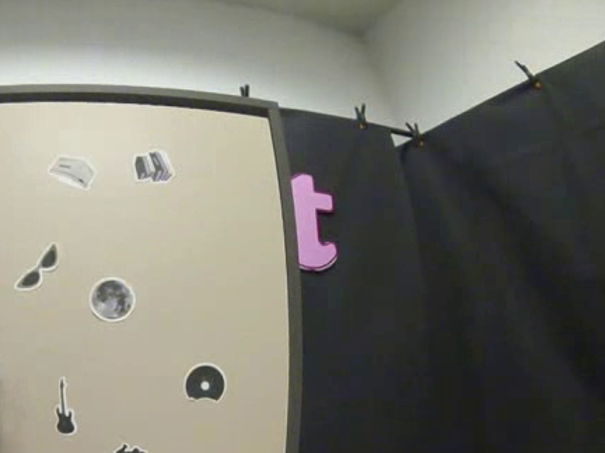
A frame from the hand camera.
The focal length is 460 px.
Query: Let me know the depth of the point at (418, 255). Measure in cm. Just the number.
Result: 116.9
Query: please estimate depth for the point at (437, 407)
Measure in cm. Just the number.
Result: 101.9
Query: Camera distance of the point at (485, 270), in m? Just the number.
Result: 1.016
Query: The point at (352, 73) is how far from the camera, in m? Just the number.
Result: 1.746
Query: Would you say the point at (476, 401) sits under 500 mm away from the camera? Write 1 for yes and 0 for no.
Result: 0
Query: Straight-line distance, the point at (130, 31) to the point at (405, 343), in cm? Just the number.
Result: 135.1
